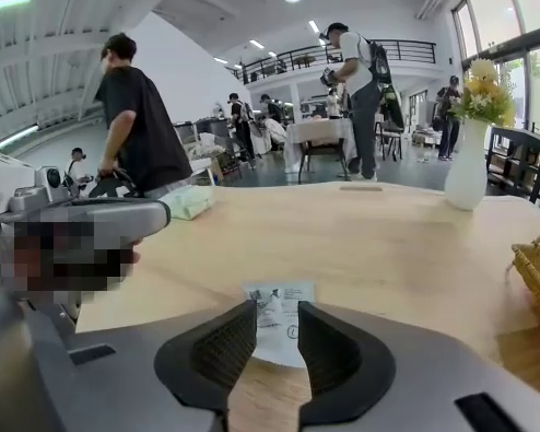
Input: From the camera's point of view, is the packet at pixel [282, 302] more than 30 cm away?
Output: no
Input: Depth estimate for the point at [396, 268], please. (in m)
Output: approx. 0.179 m
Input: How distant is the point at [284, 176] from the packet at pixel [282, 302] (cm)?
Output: approx. 212.9 cm
